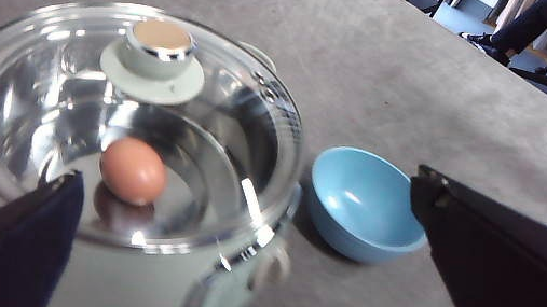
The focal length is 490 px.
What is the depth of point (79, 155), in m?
0.418
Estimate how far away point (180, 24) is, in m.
0.444
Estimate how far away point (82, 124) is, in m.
0.418
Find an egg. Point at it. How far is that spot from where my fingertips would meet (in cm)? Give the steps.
Where the fingertips would meet: pixel (249, 183), depth ≈ 13.3 cm
Egg: pixel (132, 168), depth ≈ 36.5 cm
Ahead = object depth − fingertip depth = 36.5 − 13.3 = 23.2 cm
Right of the fingertips ≈ -8.7 cm
Down from the fingertips ≈ 3.6 cm
Straight-line distance = √(ahead² + right² + down²) = √(23.2² + (-8.7)² + 3.6²) = 25.0 cm
